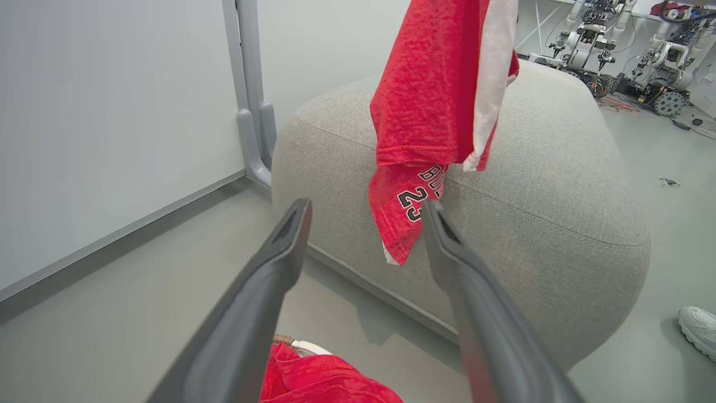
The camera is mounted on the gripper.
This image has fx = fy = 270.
The picture puts the surface at (659, 90) at a depth of 2138 millimetres.
Of the surface at (178, 198) and the surface at (597, 77), the more distant from the viewpoint is the surface at (597, 77).
Out of the surface at (84, 155) and the surface at (621, 305), closest to the camera is the surface at (621, 305).
The camera sees the surface at (109, 139) at a depth of 460 millimetres.
Relative to the camera, the surface at (409, 131) sits at a depth of 282 millimetres.
The surface at (597, 77) and the surface at (621, 305) sit about 3022 millimetres from each other.
